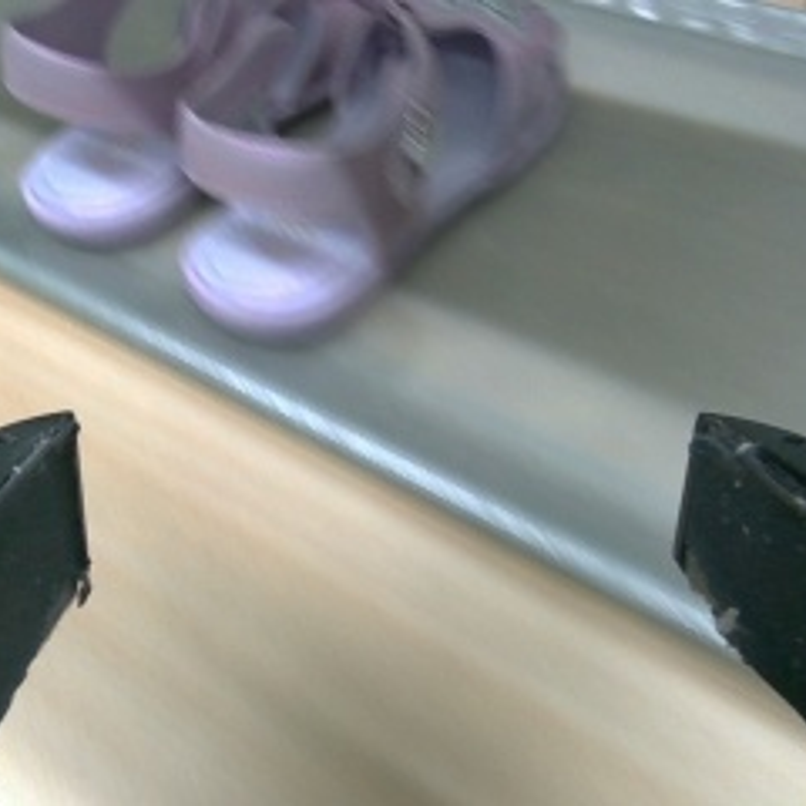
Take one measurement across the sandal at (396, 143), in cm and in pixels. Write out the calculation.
Physical span ~ 14.1 cm
Endpoints: (186, 246), (560, 63)
Span in the image = sqrt((560 - 186)**2 + (246 - 63)**2) = 416 px
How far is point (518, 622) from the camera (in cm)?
16.4
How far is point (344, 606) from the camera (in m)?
0.169
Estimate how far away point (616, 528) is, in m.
0.173
